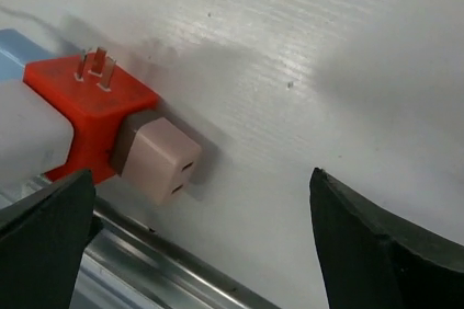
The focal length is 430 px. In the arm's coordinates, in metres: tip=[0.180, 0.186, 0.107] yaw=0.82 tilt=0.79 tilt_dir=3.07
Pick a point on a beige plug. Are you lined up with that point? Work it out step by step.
Beige plug: at (157, 163)
Spot straight below the gripper: (306, 118)
Gap right in the picture ≈ -0.072 m
Gap up in the picture ≈ -0.029 m
Picture right, in the arm's axes = (cos(yaw), sin(yaw)) = (cos(0.82), sin(0.82)) = (0.682, 0.731)
Picture up, in the arm's axes = (-sin(yaw), cos(yaw)) = (-0.731, 0.682)
Move = gap right × picture right + gap up × picture up = -0.072 × (0.682, 0.731) + (-0.029) × (-0.731, 0.682) = (-0.028, -0.072) m
Goal = tip + move = (0.180, 0.186) + (-0.028, -0.072) = (0.152, 0.114) m
Length of the move = √((-0.028)² + (-0.072)²) = 0.077 m
Lined up (within 0.02 m)? 0.077 ≥ 0.02, so no
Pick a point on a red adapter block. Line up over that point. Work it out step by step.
Red adapter block: at (91, 113)
Spot straight below the gripper: (306, 118)
Gap right in the picture ≈ -0.098 m
Gap up in the picture ≈ 0.002 m
Picture right, in the arm's axes = (cos(yaw), sin(yaw)) = (cos(0.82), sin(0.82)) = (0.682, 0.731)
Picture up, in the arm's axes = (-sin(yaw), cos(yaw)) = (-0.731, 0.682)
Move = gap right × picture right + gap up × picture up = -0.098 × (0.682, 0.731) + 0.002 × (-0.731, 0.682) = (-0.068, -0.070) m
Goal = tip + move = (0.180, 0.186) + (-0.068, -0.070) = (0.112, 0.116) m
Length of the move = √((-0.068)² + (-0.070)²) = 0.098 m
Lined up before moving (within 0.02 m)? 0.098 ≥ 0.02, so no
